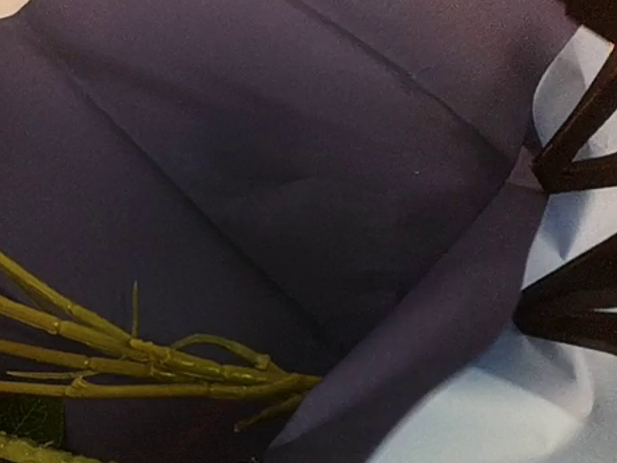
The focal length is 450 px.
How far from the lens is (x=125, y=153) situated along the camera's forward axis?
0.521 ft

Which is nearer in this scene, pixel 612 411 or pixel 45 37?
pixel 612 411

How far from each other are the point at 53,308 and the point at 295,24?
0.596 ft

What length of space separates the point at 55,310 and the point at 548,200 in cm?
19.2

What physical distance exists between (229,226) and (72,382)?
71mm

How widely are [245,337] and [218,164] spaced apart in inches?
2.67

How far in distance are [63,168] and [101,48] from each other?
0.07 m

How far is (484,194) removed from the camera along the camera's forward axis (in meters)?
0.20

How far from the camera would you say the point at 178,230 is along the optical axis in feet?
0.47

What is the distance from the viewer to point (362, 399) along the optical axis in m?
0.12

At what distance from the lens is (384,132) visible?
7.78 inches

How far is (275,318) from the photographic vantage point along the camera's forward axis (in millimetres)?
139

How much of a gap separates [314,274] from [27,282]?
93 millimetres

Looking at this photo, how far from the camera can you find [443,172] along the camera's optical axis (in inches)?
7.67

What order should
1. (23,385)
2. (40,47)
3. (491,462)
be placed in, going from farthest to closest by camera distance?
1. (40,47)
2. (491,462)
3. (23,385)

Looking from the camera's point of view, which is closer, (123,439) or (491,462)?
(123,439)

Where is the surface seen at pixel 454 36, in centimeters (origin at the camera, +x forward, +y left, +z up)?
(24.3, -8.8, 11.5)

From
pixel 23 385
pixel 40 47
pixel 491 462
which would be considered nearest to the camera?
pixel 23 385

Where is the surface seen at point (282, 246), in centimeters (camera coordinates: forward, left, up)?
(15.3, 0.9, -0.5)

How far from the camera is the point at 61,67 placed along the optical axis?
173 millimetres

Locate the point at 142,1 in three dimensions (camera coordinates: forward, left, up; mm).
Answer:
(206, 84, 122)

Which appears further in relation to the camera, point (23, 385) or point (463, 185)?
point (463, 185)

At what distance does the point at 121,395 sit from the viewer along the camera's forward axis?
0.11 meters
